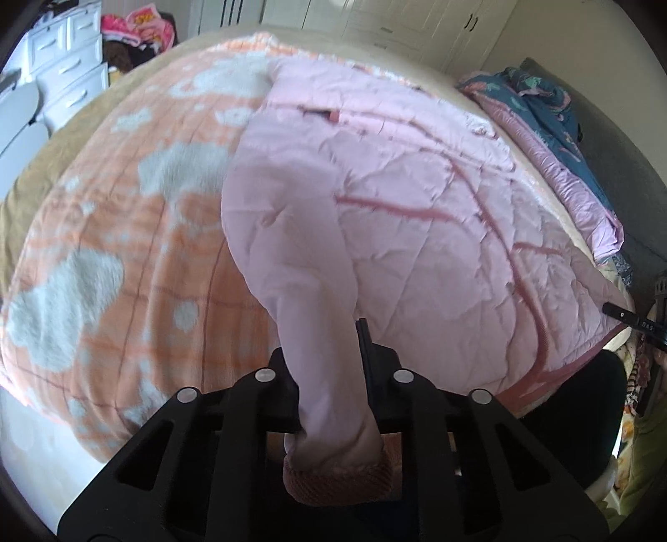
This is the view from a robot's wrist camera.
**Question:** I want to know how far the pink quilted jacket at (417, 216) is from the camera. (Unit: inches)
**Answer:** 9 in

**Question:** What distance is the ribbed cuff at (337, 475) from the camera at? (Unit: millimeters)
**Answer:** 57 mm

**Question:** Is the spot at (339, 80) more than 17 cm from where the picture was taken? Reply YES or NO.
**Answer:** YES

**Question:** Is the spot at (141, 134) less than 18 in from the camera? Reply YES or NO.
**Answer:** YES

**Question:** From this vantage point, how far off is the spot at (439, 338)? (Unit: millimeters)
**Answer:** 164 mm

